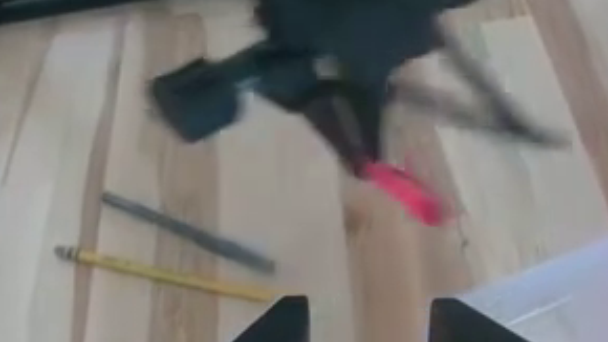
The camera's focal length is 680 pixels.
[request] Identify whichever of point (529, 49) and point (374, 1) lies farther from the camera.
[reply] point (529, 49)
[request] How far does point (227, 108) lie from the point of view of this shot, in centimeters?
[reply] 30.6
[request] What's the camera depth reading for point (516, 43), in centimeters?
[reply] 55.2
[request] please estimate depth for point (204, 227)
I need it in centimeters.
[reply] 48.4
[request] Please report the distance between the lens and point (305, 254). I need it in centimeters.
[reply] 45.8
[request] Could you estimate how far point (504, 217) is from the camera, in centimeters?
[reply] 45.3
